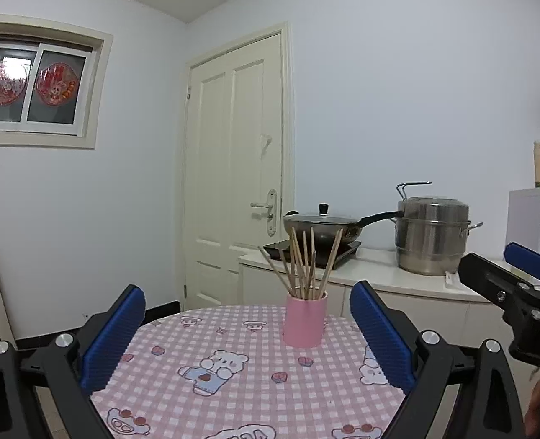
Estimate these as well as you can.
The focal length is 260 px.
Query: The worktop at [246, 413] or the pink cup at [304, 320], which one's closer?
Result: the worktop
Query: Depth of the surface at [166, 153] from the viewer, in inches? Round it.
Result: 69 in
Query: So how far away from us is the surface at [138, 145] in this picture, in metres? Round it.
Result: 1.57 m
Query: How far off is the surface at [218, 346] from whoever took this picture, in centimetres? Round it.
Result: 45 cm
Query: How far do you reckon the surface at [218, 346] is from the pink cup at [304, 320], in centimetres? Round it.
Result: 17 cm
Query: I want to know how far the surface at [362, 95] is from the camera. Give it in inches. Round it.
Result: 42 in
